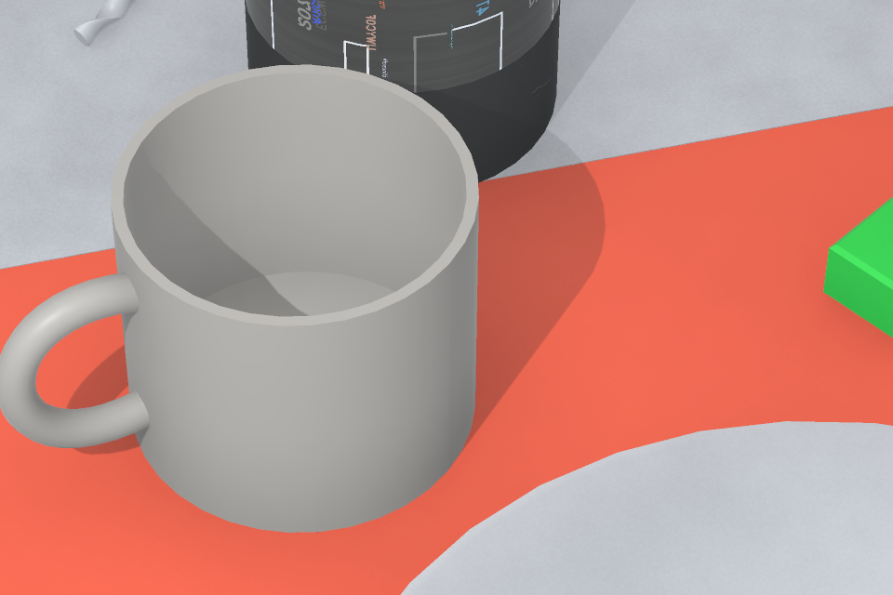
Prompt: What distance separates the mug seen at column 281, row 240 from the camera? Roughly is fine. Answer in a sentence.
Response: The camera sees the mug seen at column 281, row 240 at a depth of 89 centimeters.

Prompt: Quick check: how far is point column 530, row 65 from the mug seen at column 281, row 240? Roughly is fine. Answer in a sentence.
Response: The actual distance between point column 530, row 65 and the mug seen at column 281, row 240 is close to 9 centimeters.

Prompt: Distance of point column 224, row 59 from camera < 64 centimeters? Yes or no?
Response: no

Prompt: How far back from the lens is point column 530, row 65? Roughly is fine. Answer in a sentence.
Response: The distance from the camera to point column 530, row 65 is 91 centimeters.

Prompt: Not the pixel distance, the real one: how far is point column 775, row 375 from point column 750, row 538? Roughly is fine. Answer in a sentence.
Response: Between point column 775, row 375 and point column 750, row 538, the distance is 7 centimeters.

Prompt: Need depth of point column 676, row 202 from the camera. Roughly is fine. Answer in a sentence.
Response: From the lens, point column 676, row 202 is about 92 centimeters away.

